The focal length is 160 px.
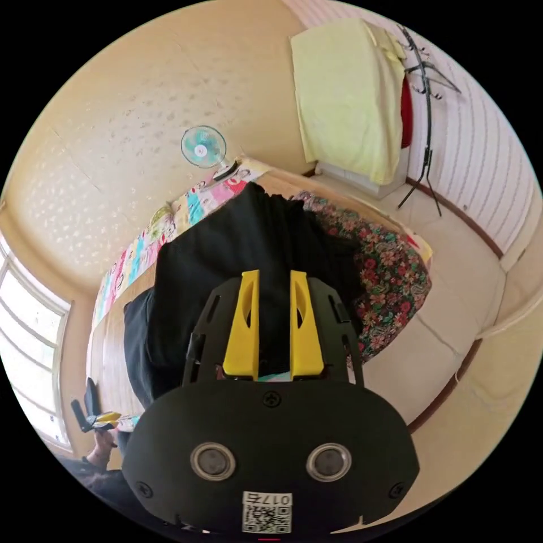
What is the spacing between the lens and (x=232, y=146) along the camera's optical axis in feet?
4.00

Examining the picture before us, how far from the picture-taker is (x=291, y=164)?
5.340 feet

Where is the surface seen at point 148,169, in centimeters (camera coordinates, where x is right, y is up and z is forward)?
(-115.8, 100.4, 100.7)

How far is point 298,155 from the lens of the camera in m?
1.58

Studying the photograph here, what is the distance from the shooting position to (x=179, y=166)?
1159mm

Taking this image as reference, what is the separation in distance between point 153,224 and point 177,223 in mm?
392

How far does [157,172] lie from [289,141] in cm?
143.2

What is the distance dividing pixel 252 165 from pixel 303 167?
101.5cm

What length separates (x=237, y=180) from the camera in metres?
0.98

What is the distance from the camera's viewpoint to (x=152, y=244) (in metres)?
1.05

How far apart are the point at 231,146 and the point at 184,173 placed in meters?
0.53

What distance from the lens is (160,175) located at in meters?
1.11

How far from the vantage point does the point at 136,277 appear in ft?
2.98

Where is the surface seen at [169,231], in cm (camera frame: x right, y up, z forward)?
(-75.3, 33.3, 100.4)

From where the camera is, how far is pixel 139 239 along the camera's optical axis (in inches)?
49.03

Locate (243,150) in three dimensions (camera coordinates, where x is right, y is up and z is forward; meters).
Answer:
(-0.290, 1.279, 1.293)
